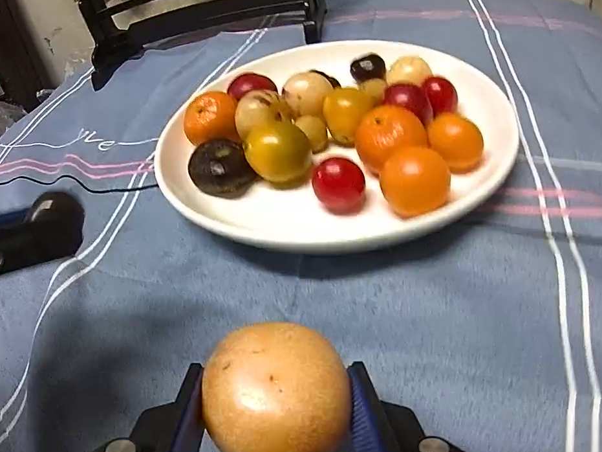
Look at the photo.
**If the red round fruit @ [340, 181] slid steadily rightward across the picture while the small red fruit @ [440, 93] stayed put, would their side-to-side gap shrink at first?**
Yes

**If a second camera were placed far out along the first camera's view direction, facing back at it, which object would it see as more distant, the small red fruit @ [440, 93] or the tan round fruit @ [275, 383]?**
The tan round fruit

**After the wrist spins the camera half a turn around its viewing axis, where would the small red fruit @ [440, 93] be relative to the tan round fruit @ [275, 383]: right or left?**
Left

**If a robot cleared objects in order of distance from the camera, nearest first, would the tan round fruit @ [275, 383] be cleared before the red round fruit @ [340, 181]?**
Yes

